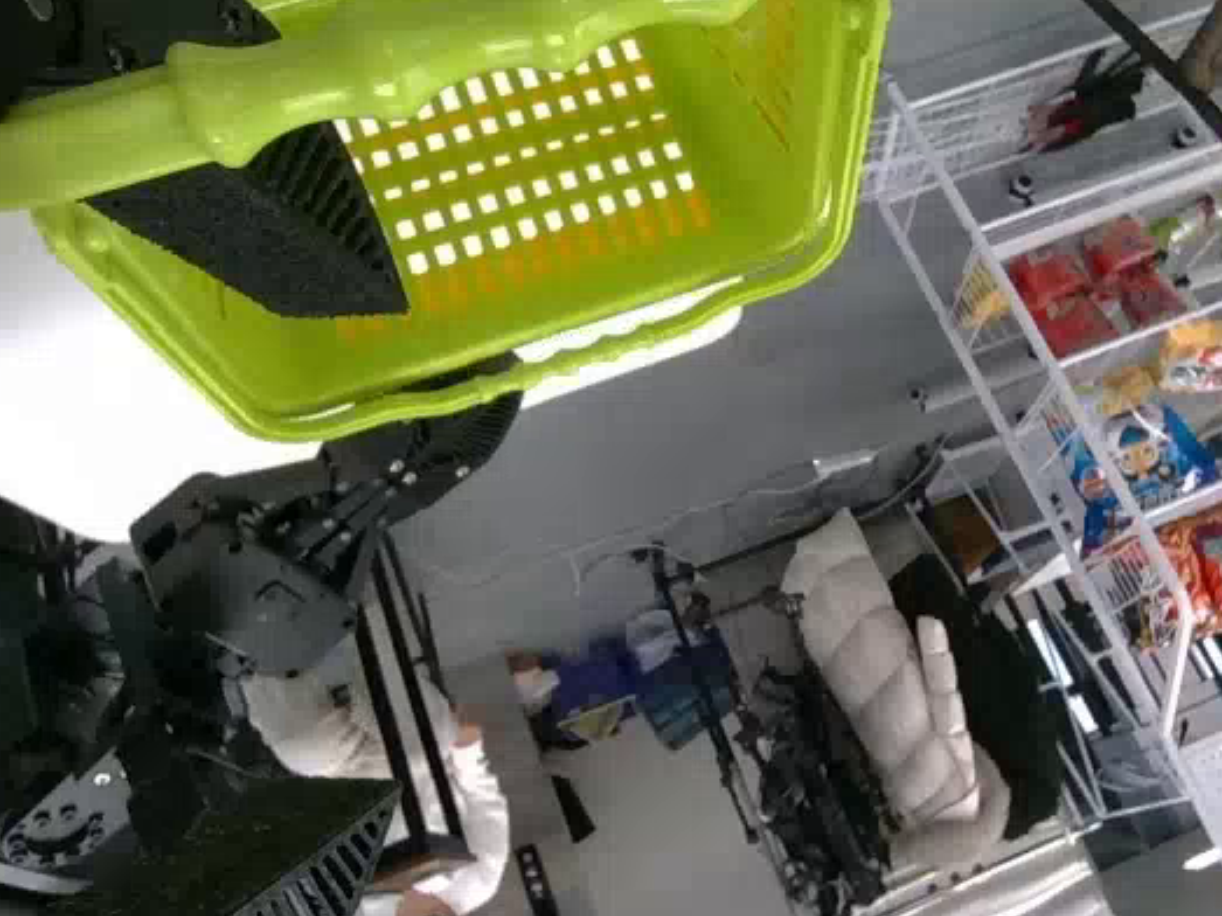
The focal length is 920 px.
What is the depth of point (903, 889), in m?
3.54
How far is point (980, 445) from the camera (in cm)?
363.2
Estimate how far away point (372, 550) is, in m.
0.43
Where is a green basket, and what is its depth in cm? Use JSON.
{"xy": [613, 155], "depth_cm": 40.6}
